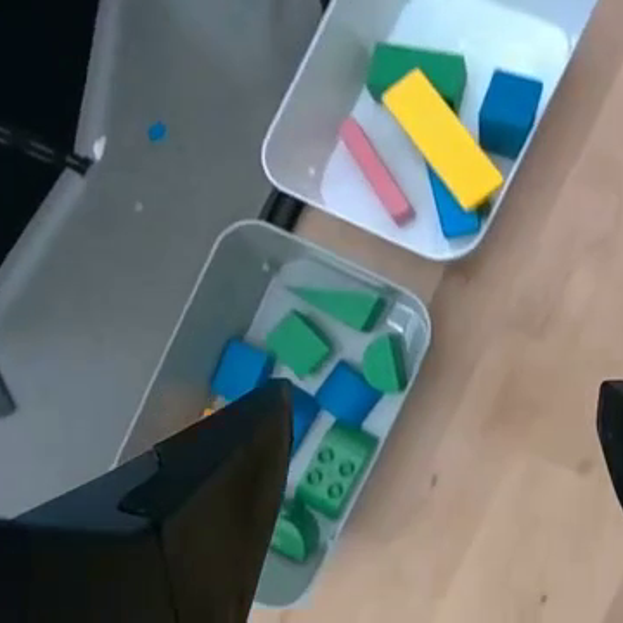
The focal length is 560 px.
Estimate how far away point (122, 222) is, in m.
1.30
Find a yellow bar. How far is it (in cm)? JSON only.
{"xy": [442, 141], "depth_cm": 33.5}
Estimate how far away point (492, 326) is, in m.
0.37
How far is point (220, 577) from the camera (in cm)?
7.2
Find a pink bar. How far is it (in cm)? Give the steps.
Location: (376, 170)
Opposite edges: (344, 122), (406, 221)
Size in the image = sqrt((406 - 344)**2 + (221 - 122)**2) = 117 px
Physical size ~ 7.7 cm
Depth = focal length * physical size / size in the image = 560 * 7.7 / 117 = 36.9 cm
